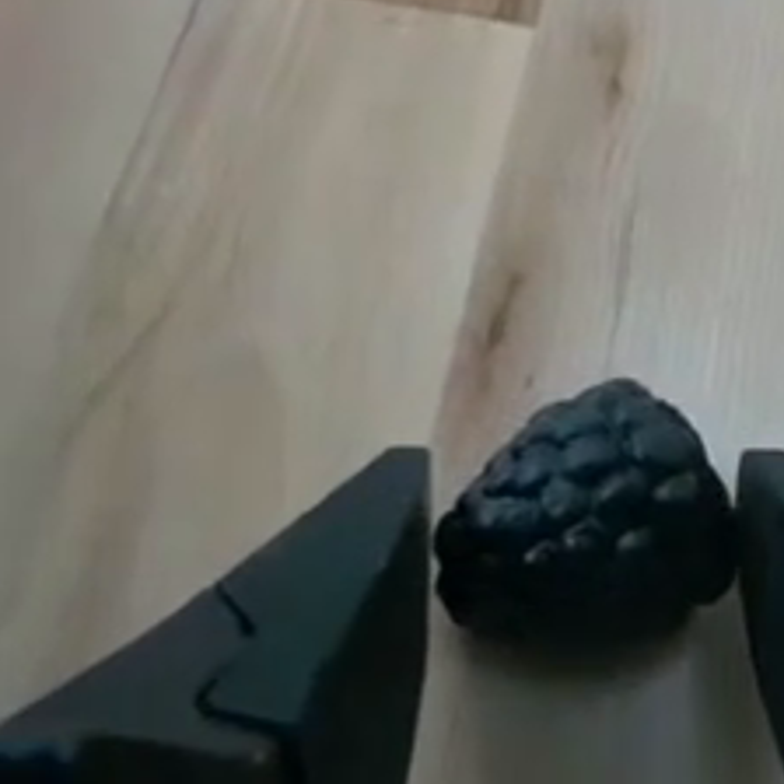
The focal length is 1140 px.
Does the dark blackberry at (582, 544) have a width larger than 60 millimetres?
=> no
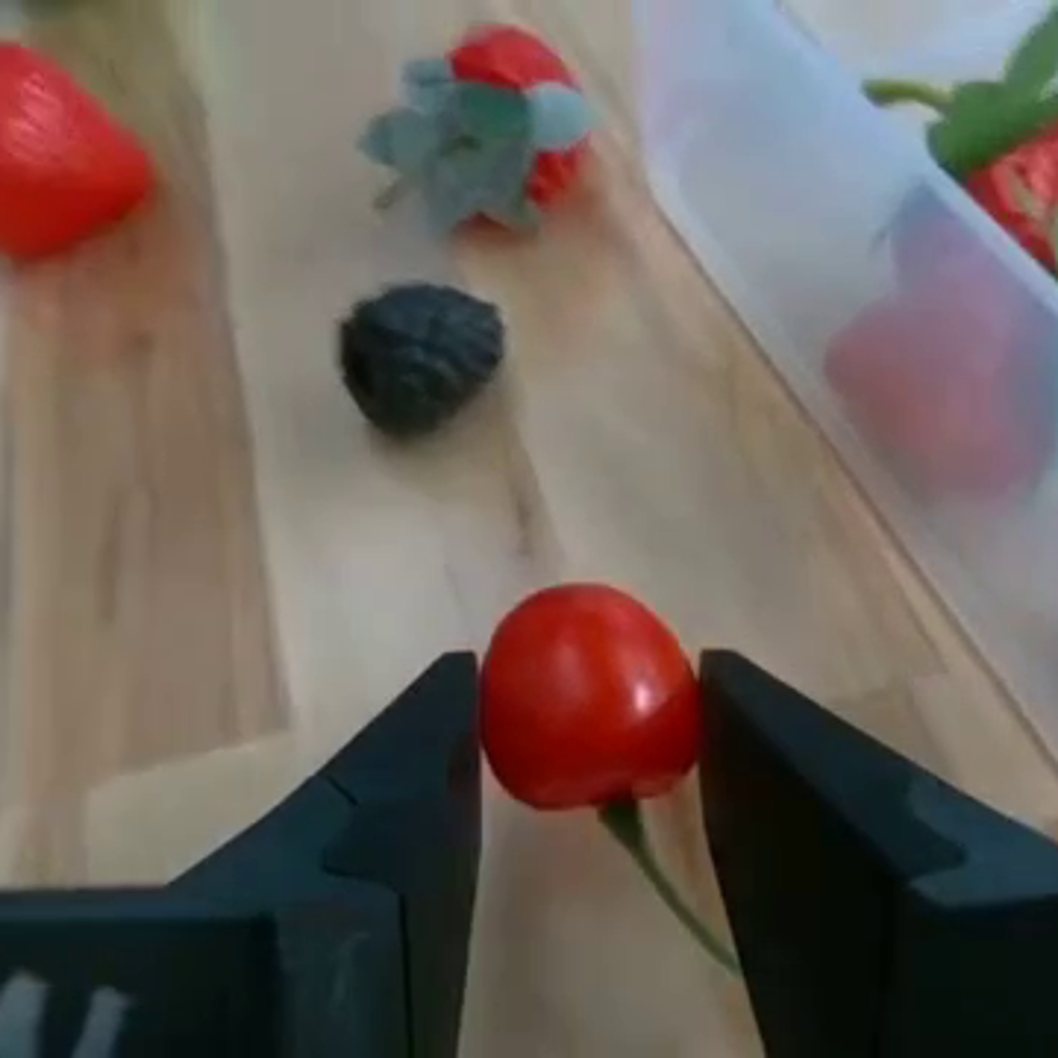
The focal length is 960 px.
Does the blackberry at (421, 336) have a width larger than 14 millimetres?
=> yes
